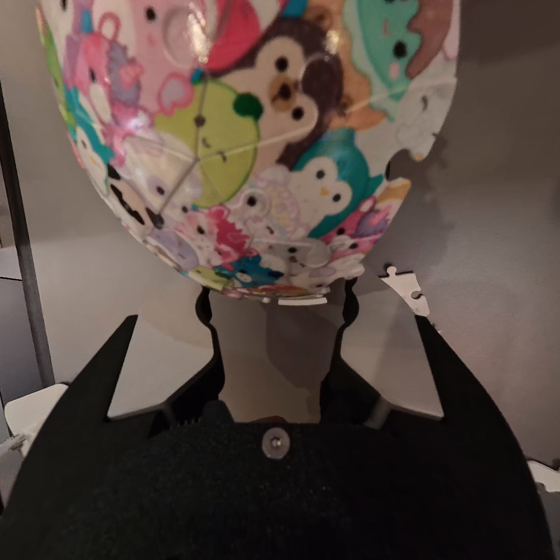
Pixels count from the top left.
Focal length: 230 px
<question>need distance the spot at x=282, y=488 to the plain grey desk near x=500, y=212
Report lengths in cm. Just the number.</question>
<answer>16.7</answer>
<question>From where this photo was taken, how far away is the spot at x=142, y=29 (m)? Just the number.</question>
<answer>0.034</answer>
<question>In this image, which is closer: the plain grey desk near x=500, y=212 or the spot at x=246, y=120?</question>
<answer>spot at x=246, y=120</answer>
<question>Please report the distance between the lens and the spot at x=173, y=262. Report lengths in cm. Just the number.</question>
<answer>6.4</answer>
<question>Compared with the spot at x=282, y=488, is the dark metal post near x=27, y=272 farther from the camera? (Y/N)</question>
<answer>Y</answer>
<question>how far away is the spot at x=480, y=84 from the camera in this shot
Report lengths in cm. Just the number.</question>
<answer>12.2</answer>
